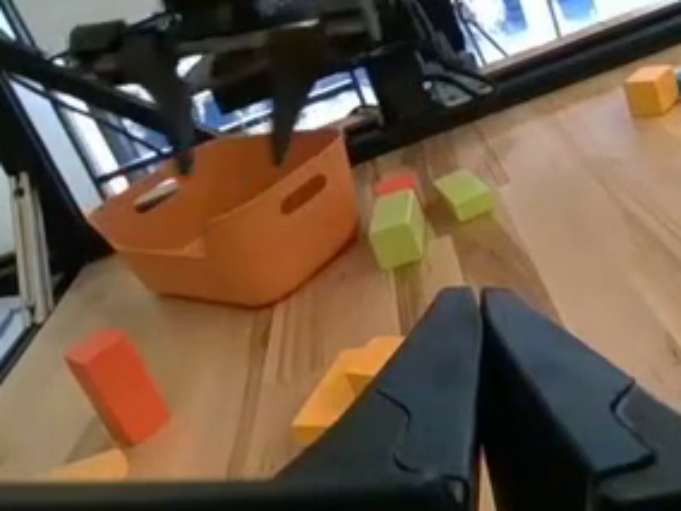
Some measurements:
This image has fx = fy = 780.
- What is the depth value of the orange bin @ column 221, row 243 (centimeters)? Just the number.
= 53.2
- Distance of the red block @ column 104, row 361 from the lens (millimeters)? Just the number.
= 433
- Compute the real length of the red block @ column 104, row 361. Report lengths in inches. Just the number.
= 2.6
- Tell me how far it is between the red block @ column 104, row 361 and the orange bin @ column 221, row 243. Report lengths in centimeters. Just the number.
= 12.2
